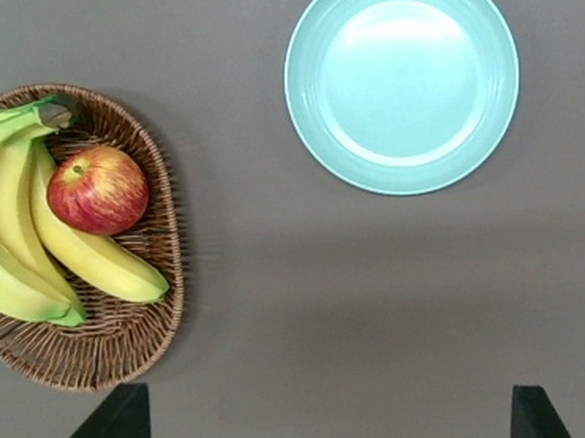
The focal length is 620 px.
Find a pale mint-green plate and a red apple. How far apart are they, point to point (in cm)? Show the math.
Pale mint-green plate: pixel (400, 57), depth ≈ 53.5 cm
Red apple: pixel (98, 190), depth ≈ 49.5 cm
Difference in the image plane ≈ 27.2 cm
Depth difference = 53.5 − 49.5 = 4.0 cm
Total distance = √(difference in the image plane² + depth difference²) = √(27.2² + 4.0²) = 27.5 cm
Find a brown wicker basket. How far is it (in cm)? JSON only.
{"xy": [122, 337], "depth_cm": 57.1}
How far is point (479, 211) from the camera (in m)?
0.55
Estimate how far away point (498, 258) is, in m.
0.56
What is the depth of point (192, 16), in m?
0.54
